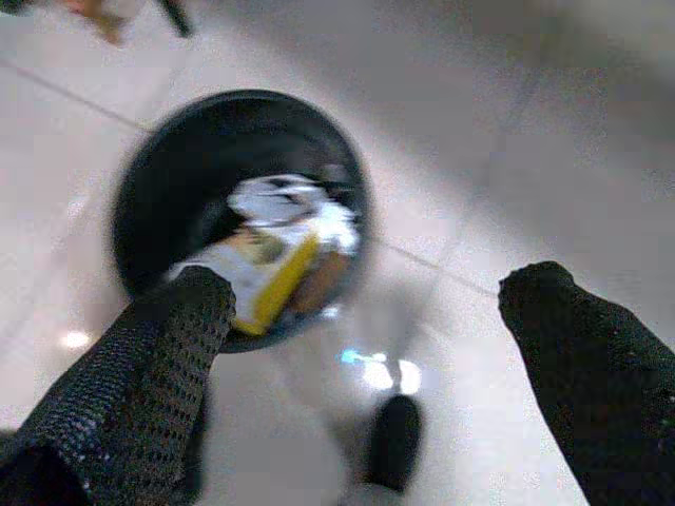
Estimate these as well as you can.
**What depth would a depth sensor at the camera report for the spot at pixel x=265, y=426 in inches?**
about 22.9 in

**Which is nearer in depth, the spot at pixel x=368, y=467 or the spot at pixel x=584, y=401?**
the spot at pixel x=584, y=401

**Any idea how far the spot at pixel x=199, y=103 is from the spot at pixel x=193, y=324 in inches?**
about 14.7 in

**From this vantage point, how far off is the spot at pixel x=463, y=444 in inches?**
about 21.4 in

